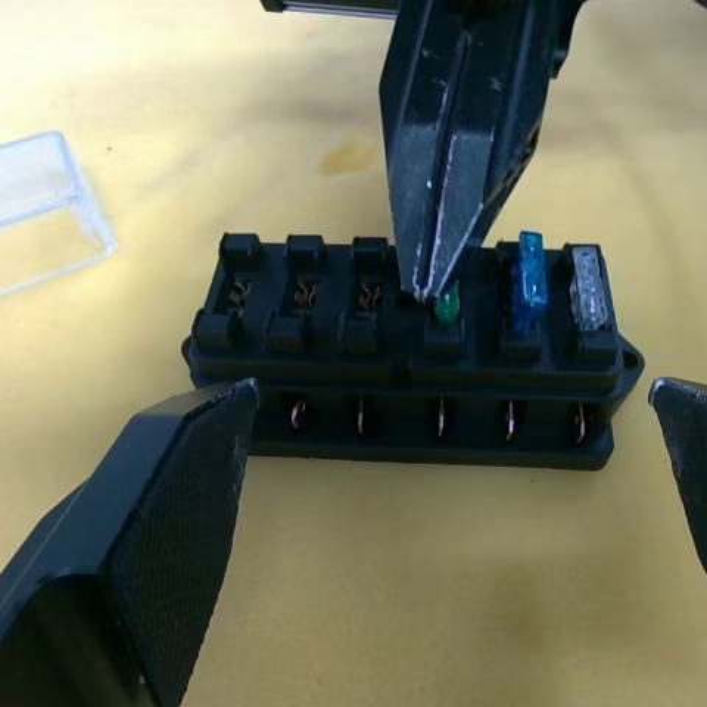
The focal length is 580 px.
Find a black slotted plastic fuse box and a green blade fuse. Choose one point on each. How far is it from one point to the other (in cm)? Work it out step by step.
Black slotted plastic fuse box: pixel (368, 379), depth ≈ 11.2 cm
Green blade fuse: pixel (529, 273), depth ≈ 10.5 cm
Gap across the image ≈ 3.5 cm
Depth gap = 11.2 - 10.5 = 0.7 cm
Distance = √(gap across the image² + depth gap²) = √(3.5² + 0.7²) = 3.6 cm
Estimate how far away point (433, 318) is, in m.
0.110
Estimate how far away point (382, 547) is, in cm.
11.3
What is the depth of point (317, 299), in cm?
11.8
